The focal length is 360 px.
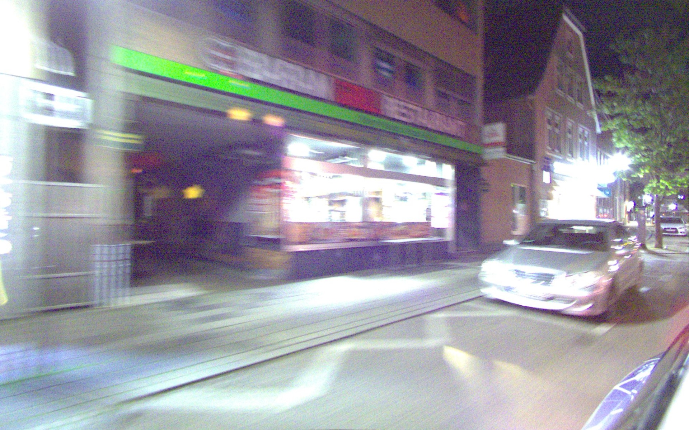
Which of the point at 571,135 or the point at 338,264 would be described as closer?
the point at 338,264

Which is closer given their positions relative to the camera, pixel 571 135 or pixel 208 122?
pixel 208 122

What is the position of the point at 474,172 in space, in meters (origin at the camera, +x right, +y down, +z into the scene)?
(5.06, -1.41, 13.40)

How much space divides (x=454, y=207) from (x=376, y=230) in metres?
5.51

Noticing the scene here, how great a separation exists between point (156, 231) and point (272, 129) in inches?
455

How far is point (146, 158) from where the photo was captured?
1353 centimetres

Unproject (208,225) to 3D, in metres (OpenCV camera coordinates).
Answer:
(-4.29, 0.45, 11.60)

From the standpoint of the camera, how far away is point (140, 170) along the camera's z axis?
1629 cm

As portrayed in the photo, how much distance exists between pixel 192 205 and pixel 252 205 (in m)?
4.72

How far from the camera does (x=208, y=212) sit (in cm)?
1162

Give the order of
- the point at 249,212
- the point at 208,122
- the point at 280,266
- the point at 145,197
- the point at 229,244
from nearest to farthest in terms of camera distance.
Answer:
1. the point at 208,122
2. the point at 280,266
3. the point at 249,212
4. the point at 229,244
5. the point at 145,197

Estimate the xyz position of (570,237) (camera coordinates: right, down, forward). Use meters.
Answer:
(4.54, 0.50, 7.02)

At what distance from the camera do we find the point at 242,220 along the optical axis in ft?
31.7

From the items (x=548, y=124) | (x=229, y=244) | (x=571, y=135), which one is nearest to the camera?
(x=229, y=244)

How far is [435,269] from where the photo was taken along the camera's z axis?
9.24m

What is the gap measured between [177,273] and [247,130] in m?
3.70

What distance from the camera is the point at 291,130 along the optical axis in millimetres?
7978

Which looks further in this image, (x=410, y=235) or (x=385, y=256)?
(x=410, y=235)

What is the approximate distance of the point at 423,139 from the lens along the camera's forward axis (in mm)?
10927

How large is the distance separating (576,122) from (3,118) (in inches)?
940

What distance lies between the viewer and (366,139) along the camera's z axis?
29.0ft

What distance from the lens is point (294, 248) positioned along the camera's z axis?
7935 mm

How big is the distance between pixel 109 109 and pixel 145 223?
17059 millimetres
